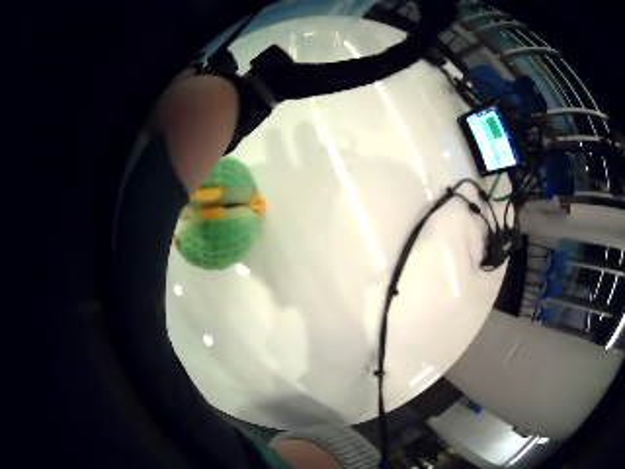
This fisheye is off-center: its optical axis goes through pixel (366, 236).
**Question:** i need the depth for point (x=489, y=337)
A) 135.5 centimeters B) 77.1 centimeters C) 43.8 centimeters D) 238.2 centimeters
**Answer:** C

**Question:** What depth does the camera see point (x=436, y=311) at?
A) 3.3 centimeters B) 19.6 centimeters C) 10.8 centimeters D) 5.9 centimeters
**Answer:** B

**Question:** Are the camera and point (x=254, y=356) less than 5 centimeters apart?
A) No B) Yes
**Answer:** A

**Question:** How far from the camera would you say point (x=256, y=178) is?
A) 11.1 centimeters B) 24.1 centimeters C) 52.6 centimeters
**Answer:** A

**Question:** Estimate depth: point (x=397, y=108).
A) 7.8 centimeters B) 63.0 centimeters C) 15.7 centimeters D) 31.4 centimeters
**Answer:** C

